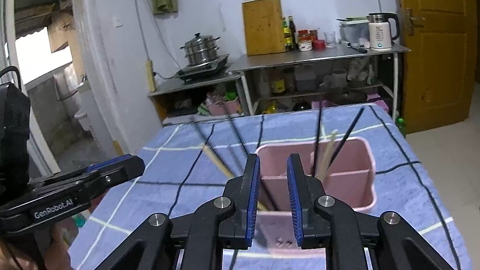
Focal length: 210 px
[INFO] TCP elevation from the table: 21 centimetres
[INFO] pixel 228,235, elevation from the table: 24 centimetres
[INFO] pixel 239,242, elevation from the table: 23 centimetres
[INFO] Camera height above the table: 30 centimetres
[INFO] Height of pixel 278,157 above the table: 11 centimetres
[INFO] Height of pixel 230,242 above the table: 23 centimetres
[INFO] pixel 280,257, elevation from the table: 0 centimetres
